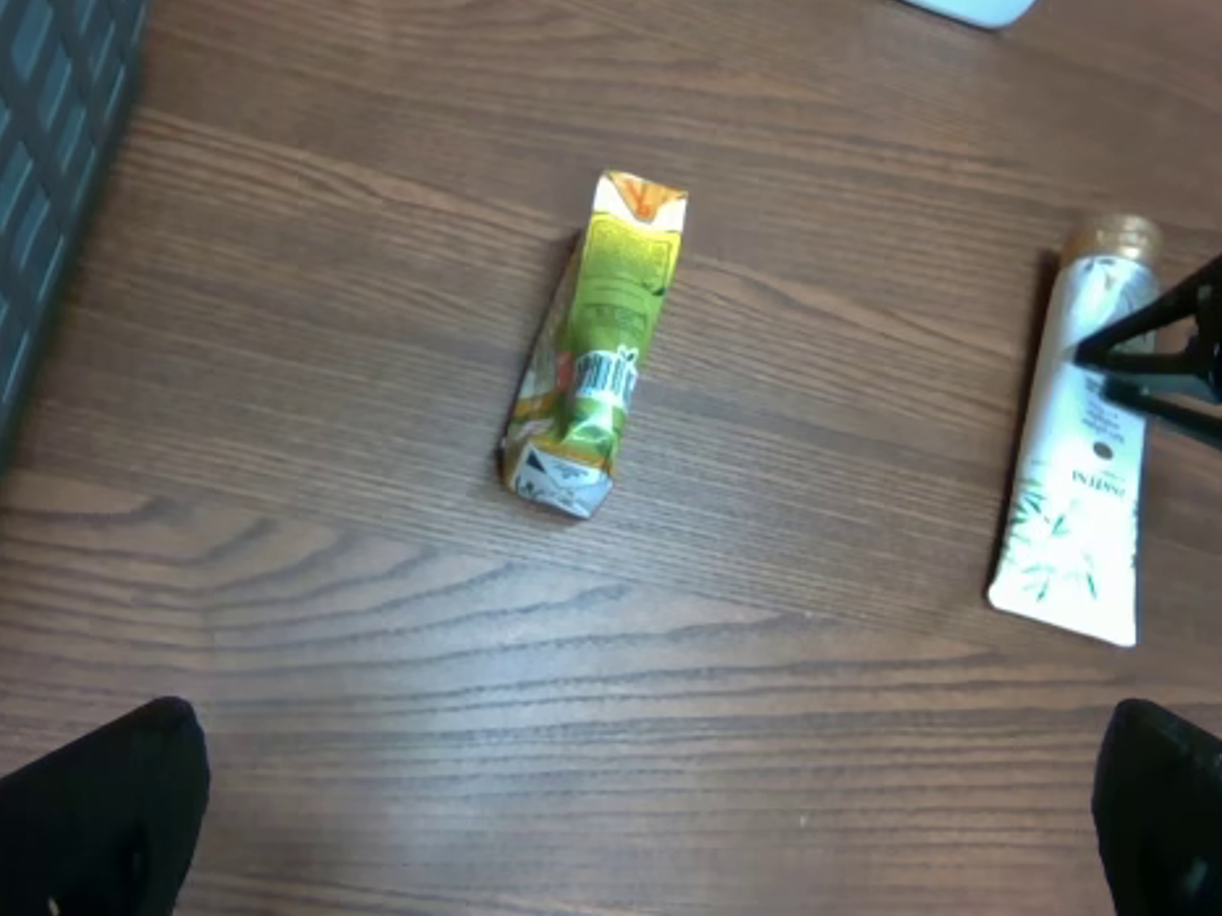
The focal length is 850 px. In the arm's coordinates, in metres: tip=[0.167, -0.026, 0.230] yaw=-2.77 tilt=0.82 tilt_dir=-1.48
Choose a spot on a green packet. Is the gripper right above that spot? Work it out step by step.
Green packet: pixel (561, 446)
Going straight down, the gripper lands at: (442, 733)
Error right in the image ≈ 0.030 m
Error up in the image ≈ 0.100 m
Image right, in the arm's axes = (cos(yaw), sin(yaw)) = (cos(-2.77), sin(-2.77)) = (-0.932, -0.363)
Image up, in the arm's axes = (-sin(yaw), cos(yaw)) = (0.363, -0.932)
Move = error right * image right + error up * image up = 0.030 * (-0.932, -0.363) + 0.100 * (0.363, -0.932) = (0.008, -0.104) m
Goal = tip + move = (0.167, -0.026) + (0.008, -0.104) = (0.175, -0.130) m
Length of the move = sqrt(0.008^2 + (-0.104)^2) = 0.104 m
Lined up (within 0.02 m)? 0.104 >= 0.02, so no
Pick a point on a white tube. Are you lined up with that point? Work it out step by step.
White tube: pixel (1066, 577)
Going straight down, the gripper lands at: (442, 733)
Error right in the image ≈ 0.273 m
Error up in the image ≈ 0.071 m
Image right, in the arm's axes = (cos(yaw), sin(yaw)) = (cos(-2.77), sin(-2.77)) = (-0.932, -0.363)
Image up, in the arm's axes = (-sin(yaw), cos(yaw)) = (0.363, -0.932)
Move = error right * image right + error up * image up = 0.273 * (-0.932, -0.363) + 0.071 * (0.363, -0.932) = (-0.229, -0.165) m
Goal = tip + move = (0.167, -0.026) + (-0.229, -0.165) = (-0.062, -0.191) m
Length of the move = sqrt((-0.229)^2 + (-0.165)^2) = 0.282 m
Lined up (within 0.02 m)? 0.282 >= 0.02, so no
